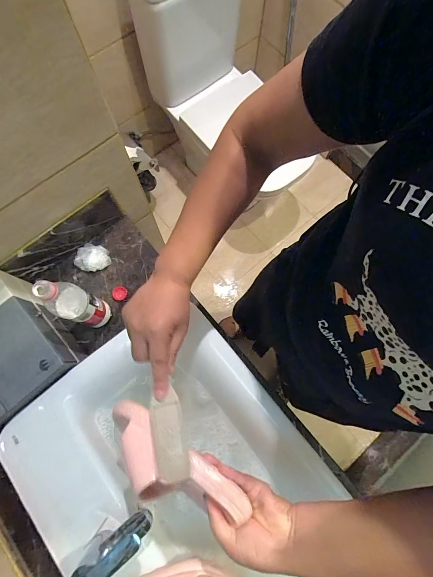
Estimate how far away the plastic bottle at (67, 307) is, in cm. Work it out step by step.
Edges: (31, 287), (111, 317)
Physical span ≈ 16.4 cm
Span in the image = √((111 - 31)² + (317 - 287)²) = 85 px
Focal length ≈ 290 px
Distance from the camera = focal length × physical span / span in the image = 290 × 16.4 / 85 = 56.0 cm
